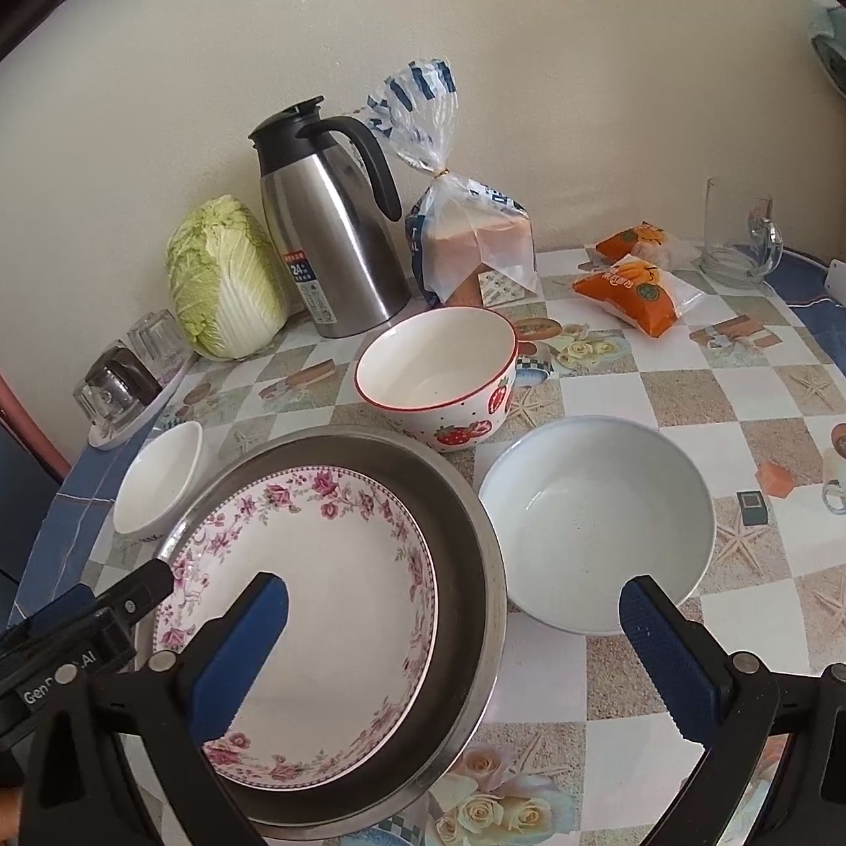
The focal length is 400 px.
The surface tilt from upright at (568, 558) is 83 deg.
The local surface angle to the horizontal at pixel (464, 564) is 15 deg.
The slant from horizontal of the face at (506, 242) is 87 deg.
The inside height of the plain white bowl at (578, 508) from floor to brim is 1.6 inches.
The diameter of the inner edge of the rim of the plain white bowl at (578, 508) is 3.9 inches.
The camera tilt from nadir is 47 deg.
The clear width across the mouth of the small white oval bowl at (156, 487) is 4.2 inches.
